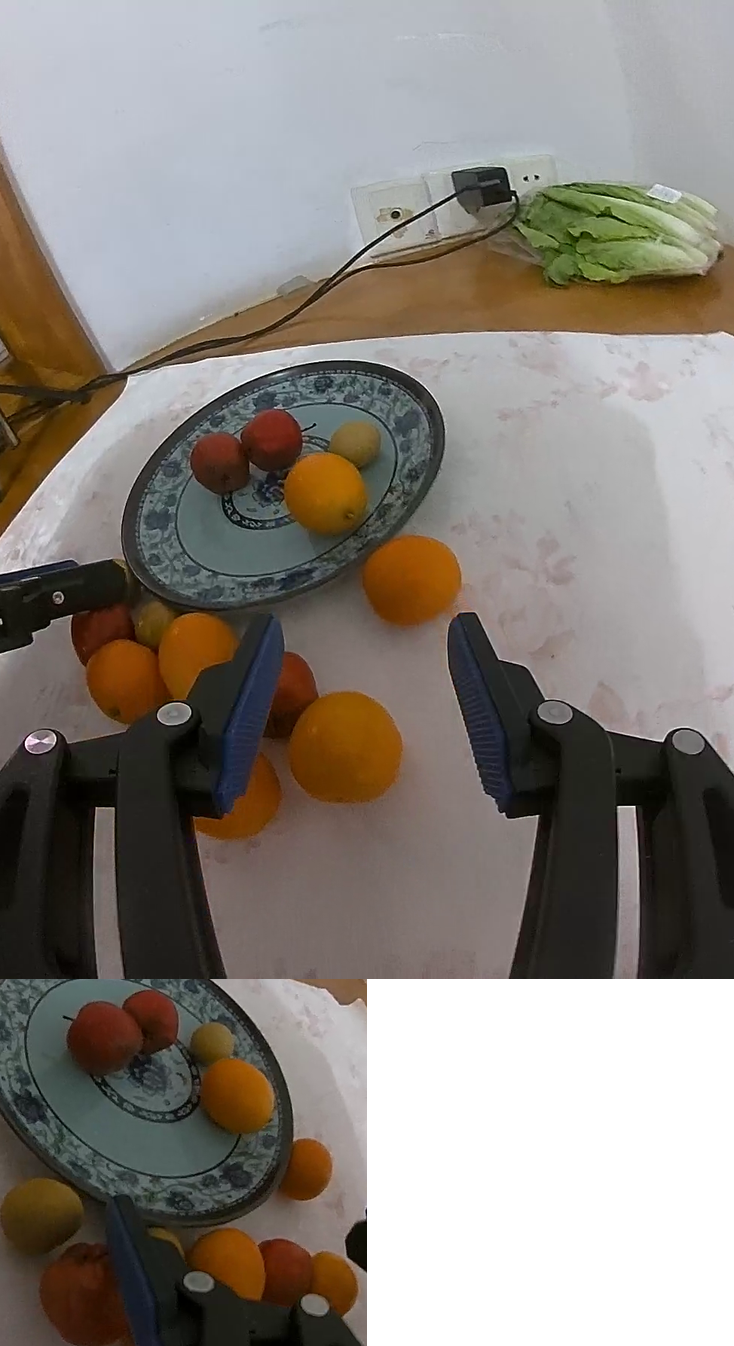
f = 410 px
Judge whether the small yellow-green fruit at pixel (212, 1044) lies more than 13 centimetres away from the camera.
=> Yes.
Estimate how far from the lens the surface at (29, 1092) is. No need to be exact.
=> It's about 15 centimetres away.
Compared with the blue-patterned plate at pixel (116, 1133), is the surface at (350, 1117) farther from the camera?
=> Yes.
